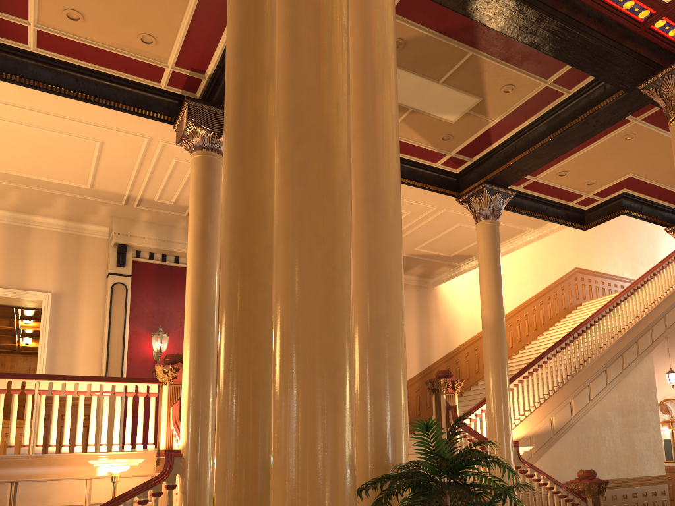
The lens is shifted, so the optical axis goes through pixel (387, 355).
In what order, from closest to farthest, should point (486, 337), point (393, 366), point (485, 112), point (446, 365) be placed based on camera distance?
point (393, 366)
point (485, 112)
point (486, 337)
point (446, 365)

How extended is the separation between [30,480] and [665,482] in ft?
37.7

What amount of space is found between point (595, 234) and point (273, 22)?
1685cm

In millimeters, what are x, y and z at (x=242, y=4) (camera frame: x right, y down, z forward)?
(-854, -2072, 3384)

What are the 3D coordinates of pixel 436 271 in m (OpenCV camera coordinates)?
(1.28, -2.03, 13.86)

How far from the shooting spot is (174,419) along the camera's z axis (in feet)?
22.6

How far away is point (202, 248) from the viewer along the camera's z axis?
6.25m

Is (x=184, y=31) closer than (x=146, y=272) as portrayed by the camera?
Yes

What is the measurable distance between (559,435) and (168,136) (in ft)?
26.9

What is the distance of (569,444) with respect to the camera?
1075cm

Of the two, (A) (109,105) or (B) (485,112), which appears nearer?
(A) (109,105)

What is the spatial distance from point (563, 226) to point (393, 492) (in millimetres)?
9639

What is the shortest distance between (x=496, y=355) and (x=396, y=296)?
16.4 ft

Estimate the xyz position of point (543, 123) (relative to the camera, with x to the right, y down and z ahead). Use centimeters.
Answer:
(206, -302, 748)

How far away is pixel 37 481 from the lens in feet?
20.5

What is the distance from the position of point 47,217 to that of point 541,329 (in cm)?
1229

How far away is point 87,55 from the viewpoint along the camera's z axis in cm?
602

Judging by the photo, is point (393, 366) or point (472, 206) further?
point (472, 206)

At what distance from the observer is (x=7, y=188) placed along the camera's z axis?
904 centimetres

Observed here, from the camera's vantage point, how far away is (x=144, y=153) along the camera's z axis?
817 cm

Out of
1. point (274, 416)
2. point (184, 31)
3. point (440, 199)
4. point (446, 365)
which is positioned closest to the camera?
point (274, 416)

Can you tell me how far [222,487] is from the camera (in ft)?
9.57

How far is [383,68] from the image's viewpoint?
3.80 metres
